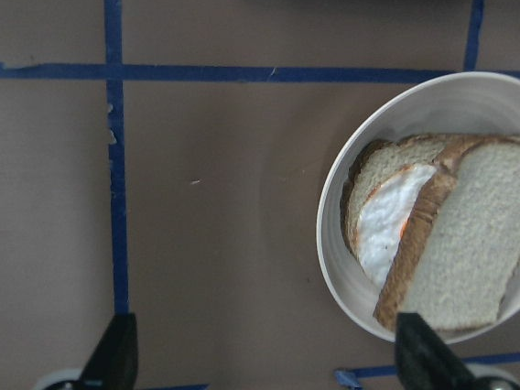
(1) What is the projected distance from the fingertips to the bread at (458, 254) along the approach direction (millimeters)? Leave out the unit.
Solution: 111
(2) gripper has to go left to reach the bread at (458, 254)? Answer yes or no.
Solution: no
